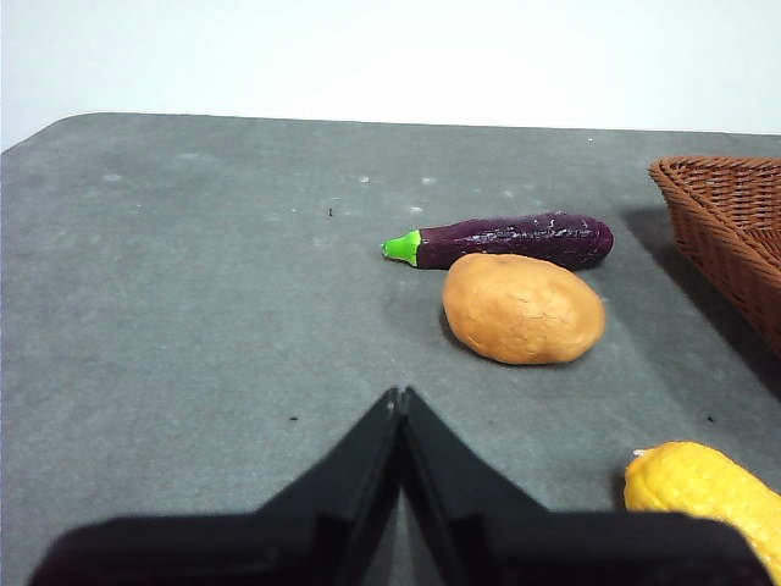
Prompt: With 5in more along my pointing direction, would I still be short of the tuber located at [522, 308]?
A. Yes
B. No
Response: A

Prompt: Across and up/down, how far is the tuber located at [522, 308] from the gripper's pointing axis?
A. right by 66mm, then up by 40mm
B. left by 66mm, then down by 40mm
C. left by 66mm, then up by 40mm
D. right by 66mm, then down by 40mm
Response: D

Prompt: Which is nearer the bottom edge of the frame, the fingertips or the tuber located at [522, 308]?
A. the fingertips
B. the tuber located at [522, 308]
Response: A

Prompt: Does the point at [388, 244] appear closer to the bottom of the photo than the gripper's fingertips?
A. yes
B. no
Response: B

